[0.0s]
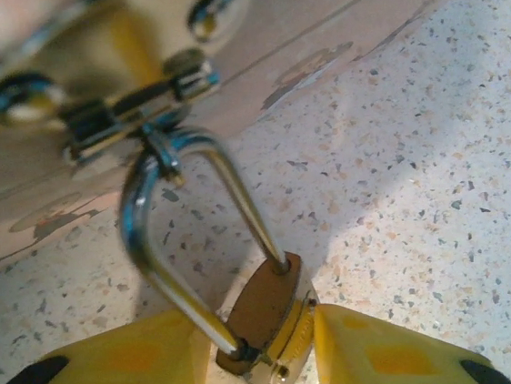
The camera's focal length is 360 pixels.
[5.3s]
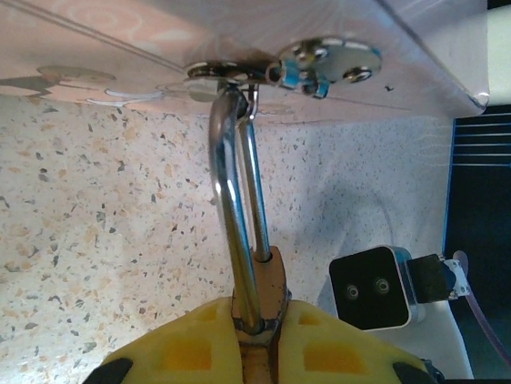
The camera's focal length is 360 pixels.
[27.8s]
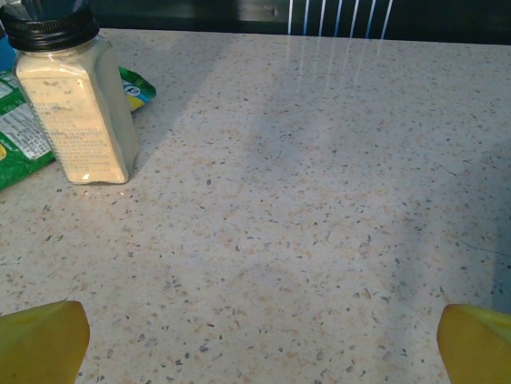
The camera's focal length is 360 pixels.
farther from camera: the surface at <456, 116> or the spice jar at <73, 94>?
The surface at <456, 116>.
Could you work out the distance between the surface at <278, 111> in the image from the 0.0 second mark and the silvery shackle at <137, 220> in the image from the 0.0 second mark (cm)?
Roughly 7.7 cm.
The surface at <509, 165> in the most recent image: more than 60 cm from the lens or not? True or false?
False.
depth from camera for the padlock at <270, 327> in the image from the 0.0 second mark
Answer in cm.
Roughly 8.1 cm.
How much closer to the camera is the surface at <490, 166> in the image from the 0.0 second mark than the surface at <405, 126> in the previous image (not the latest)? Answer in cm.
24.4 cm.
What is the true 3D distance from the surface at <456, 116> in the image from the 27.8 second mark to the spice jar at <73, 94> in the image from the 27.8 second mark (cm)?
Roughly 28.7 cm.
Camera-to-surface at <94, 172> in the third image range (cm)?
Roughly 22.7 cm.
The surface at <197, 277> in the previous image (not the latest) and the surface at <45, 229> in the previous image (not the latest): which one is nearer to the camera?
The surface at <45, 229> in the previous image (not the latest).
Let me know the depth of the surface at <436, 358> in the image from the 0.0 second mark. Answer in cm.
Roughly 6.3 cm.
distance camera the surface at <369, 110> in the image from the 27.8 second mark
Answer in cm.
Roughly 30.1 cm.
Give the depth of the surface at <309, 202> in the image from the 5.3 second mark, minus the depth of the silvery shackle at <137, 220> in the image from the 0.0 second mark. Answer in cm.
17.3 cm.
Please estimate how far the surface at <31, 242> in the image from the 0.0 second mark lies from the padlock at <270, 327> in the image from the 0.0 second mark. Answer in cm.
Roughly 5.7 cm.
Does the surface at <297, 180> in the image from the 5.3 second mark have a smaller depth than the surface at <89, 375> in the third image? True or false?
False.
